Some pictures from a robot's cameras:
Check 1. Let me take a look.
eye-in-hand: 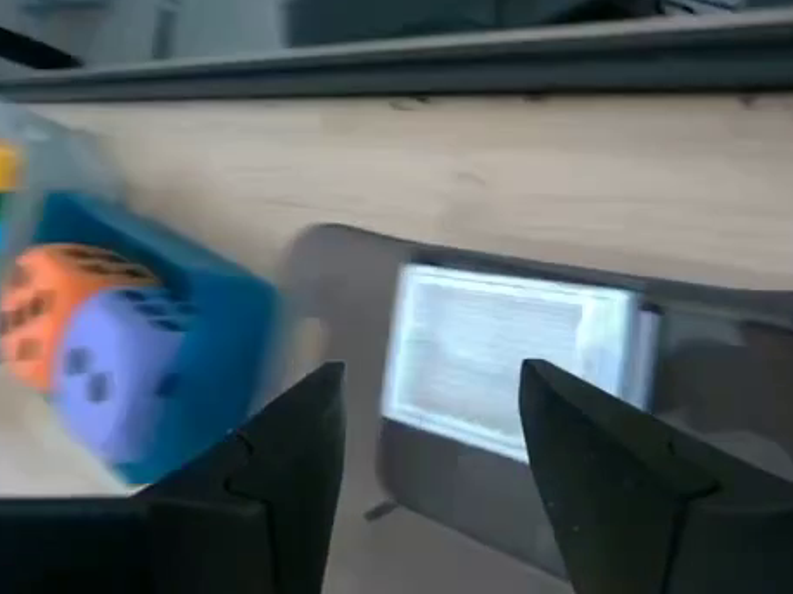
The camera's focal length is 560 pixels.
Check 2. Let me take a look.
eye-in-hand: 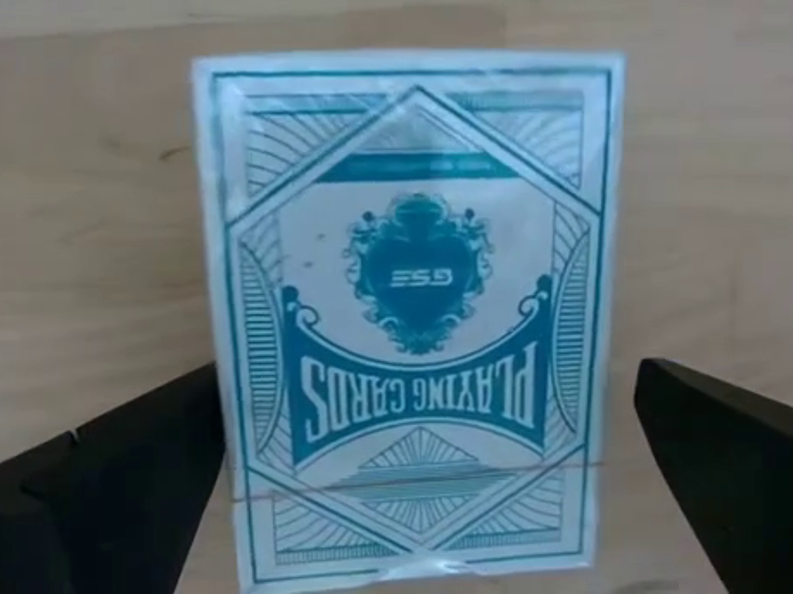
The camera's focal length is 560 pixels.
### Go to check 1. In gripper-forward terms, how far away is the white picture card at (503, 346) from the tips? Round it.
I'd say 4 inches.

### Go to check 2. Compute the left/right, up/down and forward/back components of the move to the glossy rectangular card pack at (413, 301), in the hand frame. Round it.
0 inches to the left, 1 inch up and 1 inch back, relative to the hand.

